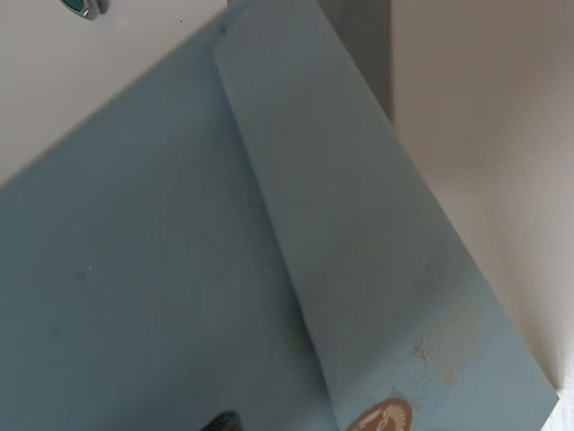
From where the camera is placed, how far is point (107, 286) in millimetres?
97

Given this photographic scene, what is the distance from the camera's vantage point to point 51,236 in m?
0.092

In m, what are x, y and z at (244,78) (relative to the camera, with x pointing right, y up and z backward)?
(-0.006, 0.022, -0.096)

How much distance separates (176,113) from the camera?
9.4cm

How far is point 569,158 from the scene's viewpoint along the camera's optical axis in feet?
0.691

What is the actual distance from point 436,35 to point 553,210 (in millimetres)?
102

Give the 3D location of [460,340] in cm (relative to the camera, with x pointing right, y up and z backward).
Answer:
(5.4, -3.7, -15.7)

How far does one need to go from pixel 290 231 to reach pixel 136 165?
2.9cm

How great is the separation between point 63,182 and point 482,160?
0.635ft

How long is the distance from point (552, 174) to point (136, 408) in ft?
0.617

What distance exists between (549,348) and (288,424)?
0.155 m

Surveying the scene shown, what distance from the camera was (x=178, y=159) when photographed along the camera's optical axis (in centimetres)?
9.6

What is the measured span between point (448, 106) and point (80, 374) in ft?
0.649

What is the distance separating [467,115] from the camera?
241 mm

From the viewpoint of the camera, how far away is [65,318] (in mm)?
95

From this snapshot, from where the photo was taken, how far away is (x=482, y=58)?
0.234 m

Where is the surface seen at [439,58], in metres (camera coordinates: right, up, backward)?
(0.075, 0.074, -0.248)

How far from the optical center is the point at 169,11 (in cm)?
36.3
